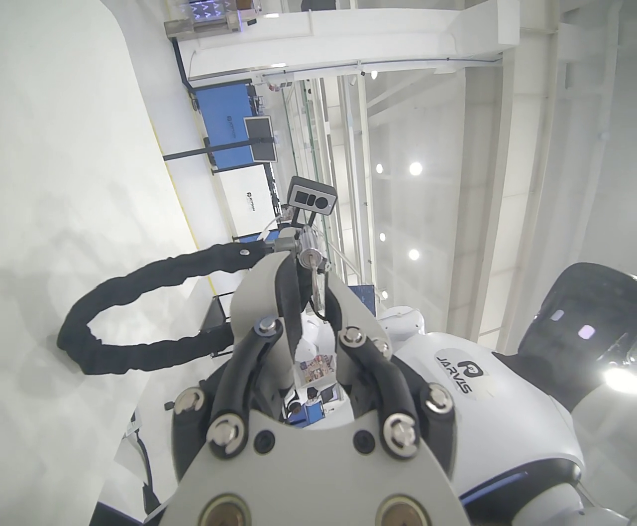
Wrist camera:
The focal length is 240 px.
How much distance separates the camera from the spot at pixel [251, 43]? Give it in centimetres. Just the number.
300.1

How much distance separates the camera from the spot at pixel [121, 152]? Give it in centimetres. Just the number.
39.0

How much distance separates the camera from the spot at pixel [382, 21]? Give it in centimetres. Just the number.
297.0

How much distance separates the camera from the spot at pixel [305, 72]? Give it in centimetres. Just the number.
336.1

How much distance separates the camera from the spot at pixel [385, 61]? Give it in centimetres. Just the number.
333.2

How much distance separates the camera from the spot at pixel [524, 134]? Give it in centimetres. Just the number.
343.0

